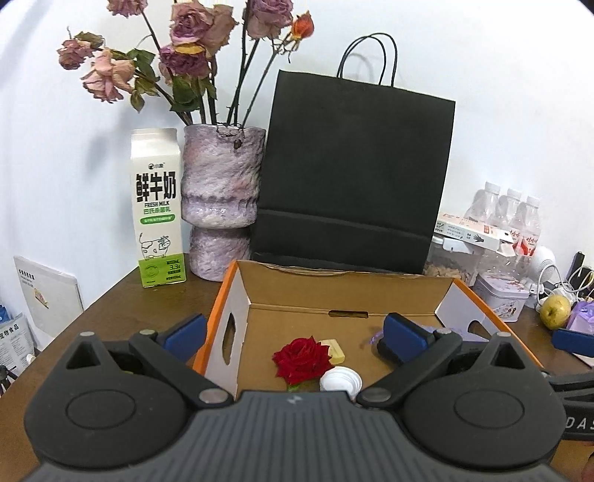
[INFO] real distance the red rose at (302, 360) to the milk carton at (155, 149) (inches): 13
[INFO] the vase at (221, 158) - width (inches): 4
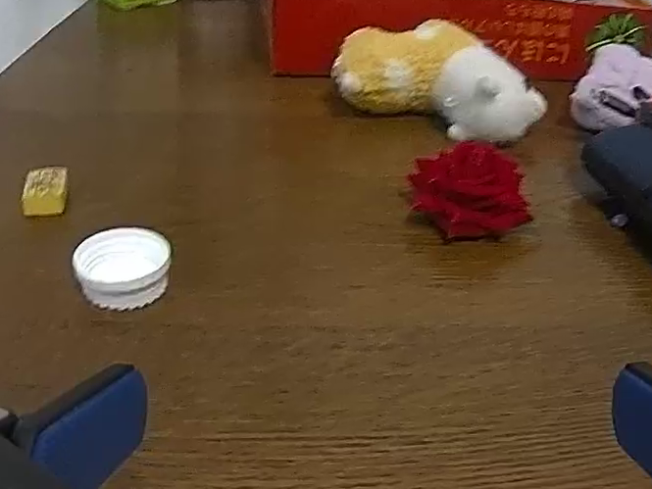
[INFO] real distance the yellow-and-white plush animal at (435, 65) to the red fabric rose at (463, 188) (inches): 6
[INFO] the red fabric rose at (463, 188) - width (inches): 2
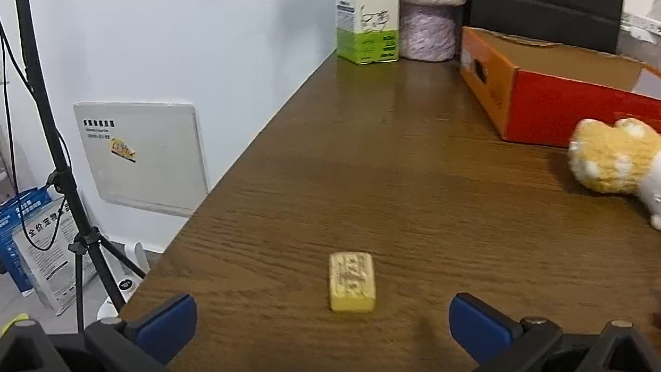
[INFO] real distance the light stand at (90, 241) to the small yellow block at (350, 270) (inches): 25
